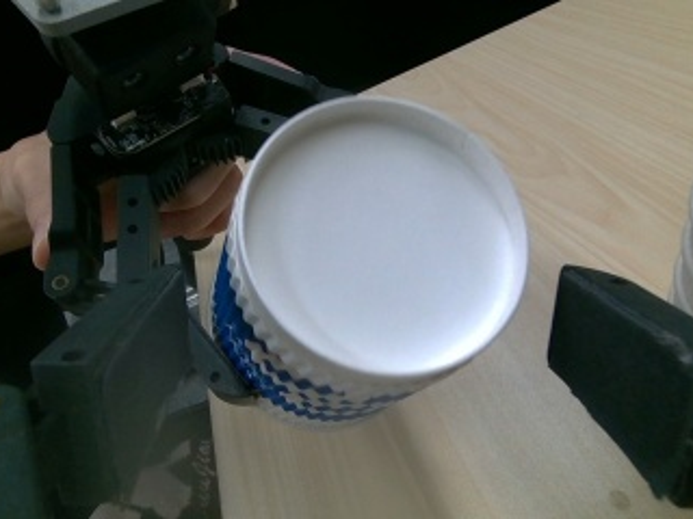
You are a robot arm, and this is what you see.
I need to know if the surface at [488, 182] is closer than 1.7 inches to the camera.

no

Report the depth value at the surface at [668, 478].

approx. 2.7 inches

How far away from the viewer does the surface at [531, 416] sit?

approx. 8.0 inches

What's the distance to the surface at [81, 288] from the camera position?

approx. 5.4 inches

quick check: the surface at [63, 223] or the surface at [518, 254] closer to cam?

the surface at [518, 254]

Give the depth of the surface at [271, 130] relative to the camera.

approx. 6.8 inches

